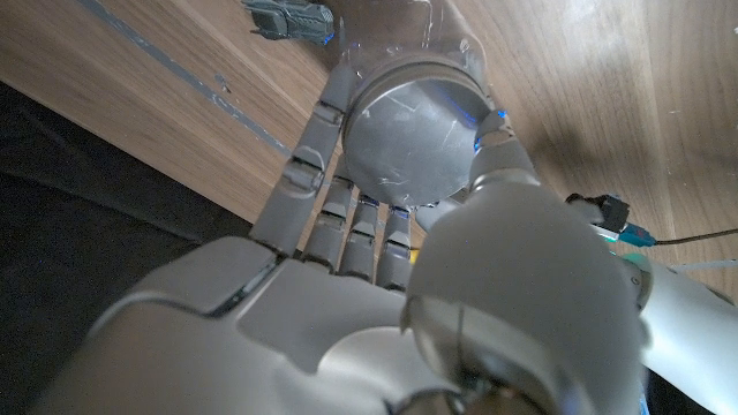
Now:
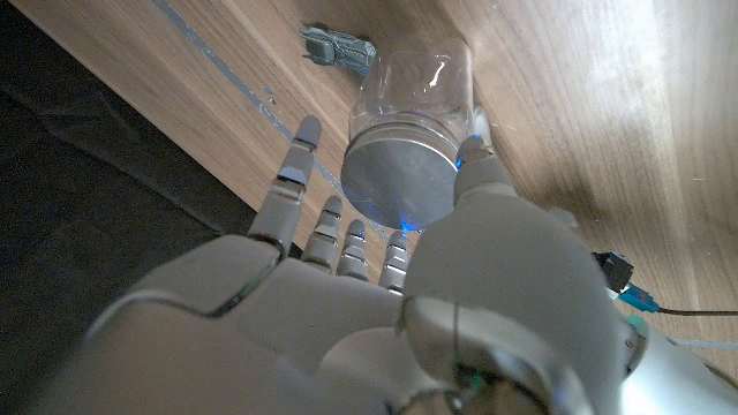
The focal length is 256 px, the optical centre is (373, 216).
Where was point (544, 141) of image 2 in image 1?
[524, 93]
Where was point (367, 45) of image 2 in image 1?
[322, 9]
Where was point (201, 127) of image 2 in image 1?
[152, 130]
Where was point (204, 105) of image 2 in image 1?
[150, 105]
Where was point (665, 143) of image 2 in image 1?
[644, 78]
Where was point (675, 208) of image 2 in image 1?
[653, 143]
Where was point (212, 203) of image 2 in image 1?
[182, 211]
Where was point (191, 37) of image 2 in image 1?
[116, 25]
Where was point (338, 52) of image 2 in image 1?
[291, 22]
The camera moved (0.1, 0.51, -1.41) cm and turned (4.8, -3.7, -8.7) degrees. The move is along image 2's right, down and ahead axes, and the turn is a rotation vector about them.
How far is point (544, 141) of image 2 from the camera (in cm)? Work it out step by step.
In image 1: (524, 93)
Lens distortion: small, but non-square pixels can throw off triangulation
Depth ≈ 24.8 cm
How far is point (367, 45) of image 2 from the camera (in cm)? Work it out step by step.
In image 1: (322, 9)
Lens distortion: small, but non-square pixels can throw off triangulation
Depth ≈ 23.6 cm
